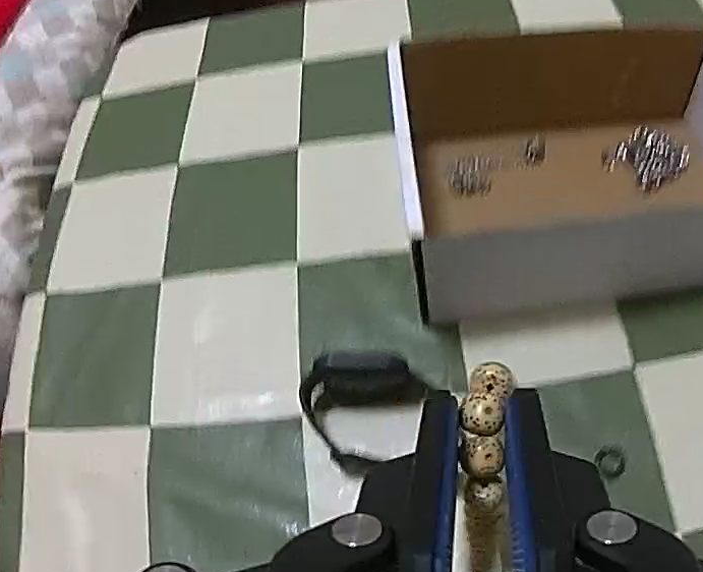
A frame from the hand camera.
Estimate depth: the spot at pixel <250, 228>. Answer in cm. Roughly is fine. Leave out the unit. 33
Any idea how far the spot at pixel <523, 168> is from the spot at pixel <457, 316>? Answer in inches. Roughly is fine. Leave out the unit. 4
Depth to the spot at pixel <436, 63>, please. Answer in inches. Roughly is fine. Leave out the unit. 12
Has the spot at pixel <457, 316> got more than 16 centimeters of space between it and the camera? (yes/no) Yes.
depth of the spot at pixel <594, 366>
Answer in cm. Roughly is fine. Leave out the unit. 26
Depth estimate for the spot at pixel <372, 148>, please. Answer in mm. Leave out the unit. 349
